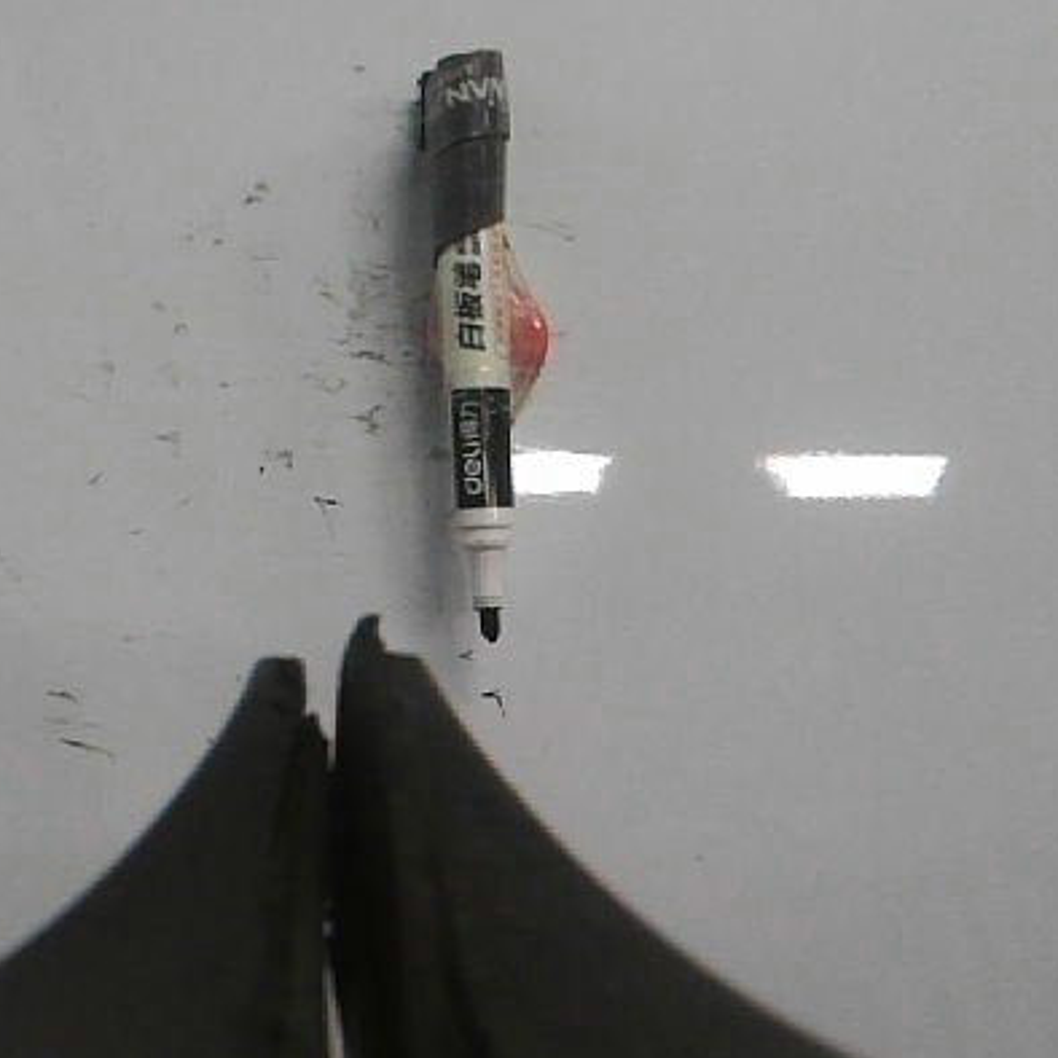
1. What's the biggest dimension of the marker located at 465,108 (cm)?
13.0
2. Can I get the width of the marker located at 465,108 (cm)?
1.6
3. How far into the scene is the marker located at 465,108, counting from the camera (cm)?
30.7
